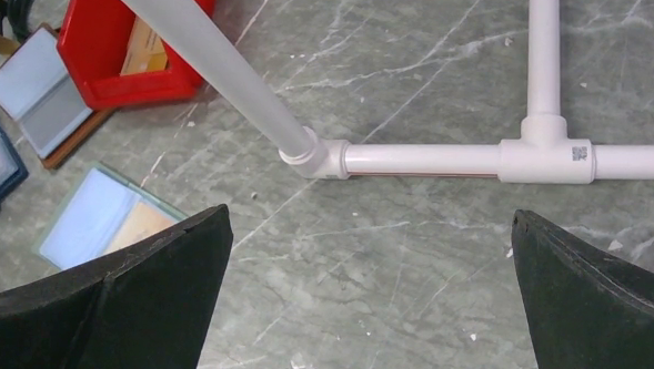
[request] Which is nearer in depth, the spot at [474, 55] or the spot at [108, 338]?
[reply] The spot at [108, 338].
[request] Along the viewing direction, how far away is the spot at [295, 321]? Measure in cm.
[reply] 39.8 cm.
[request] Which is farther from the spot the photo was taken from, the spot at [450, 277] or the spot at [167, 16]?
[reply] The spot at [450, 277].
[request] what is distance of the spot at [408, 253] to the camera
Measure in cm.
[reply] 38.2 cm.
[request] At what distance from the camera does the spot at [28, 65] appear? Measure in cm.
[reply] 57.9 cm.
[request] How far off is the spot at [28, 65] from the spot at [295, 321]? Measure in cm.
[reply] 43.5 cm.
